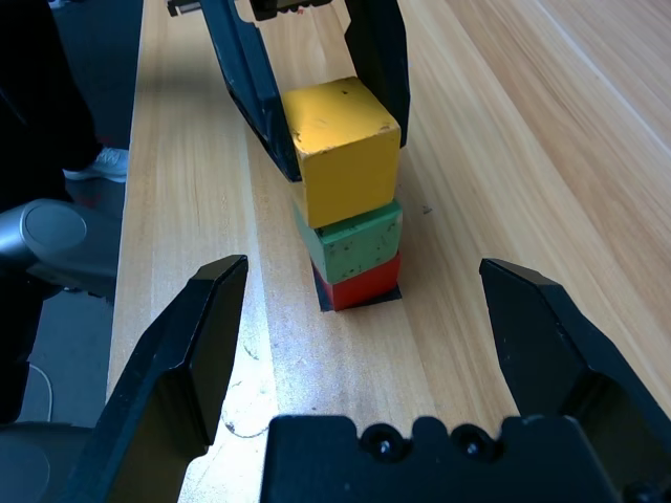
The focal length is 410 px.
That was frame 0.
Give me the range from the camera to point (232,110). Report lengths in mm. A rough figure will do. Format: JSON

{"result_mm": 347}

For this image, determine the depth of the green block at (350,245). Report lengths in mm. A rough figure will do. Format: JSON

{"result_mm": 191}

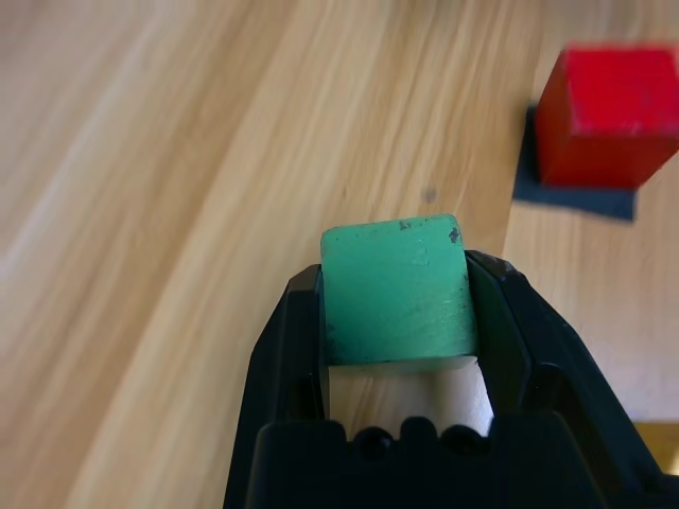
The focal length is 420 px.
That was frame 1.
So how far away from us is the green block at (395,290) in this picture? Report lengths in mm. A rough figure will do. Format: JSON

{"result_mm": 121}

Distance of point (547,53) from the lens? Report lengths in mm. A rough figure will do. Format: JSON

{"result_mm": 216}

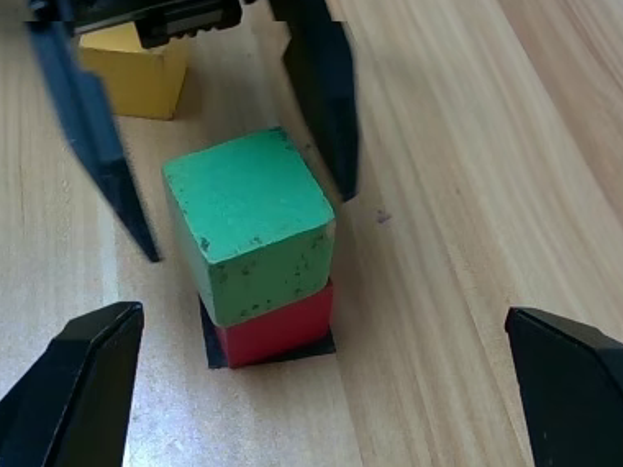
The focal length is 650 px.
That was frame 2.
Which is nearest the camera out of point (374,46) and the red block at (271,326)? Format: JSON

{"result": "red block at (271,326)"}

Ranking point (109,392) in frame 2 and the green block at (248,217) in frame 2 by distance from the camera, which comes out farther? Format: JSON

{"result": "green block at (248,217) in frame 2"}

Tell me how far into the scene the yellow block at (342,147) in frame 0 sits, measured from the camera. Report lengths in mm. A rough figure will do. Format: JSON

{"result_mm": 155}

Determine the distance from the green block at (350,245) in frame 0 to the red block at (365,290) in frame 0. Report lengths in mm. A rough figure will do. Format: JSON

{"result_mm": 52}

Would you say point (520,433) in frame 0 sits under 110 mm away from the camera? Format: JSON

{"result": true}

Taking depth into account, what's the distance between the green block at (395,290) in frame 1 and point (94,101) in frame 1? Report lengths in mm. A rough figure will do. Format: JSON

{"result_mm": 214}

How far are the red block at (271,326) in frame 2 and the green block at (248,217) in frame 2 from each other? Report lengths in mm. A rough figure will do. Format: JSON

{"result_mm": 50}

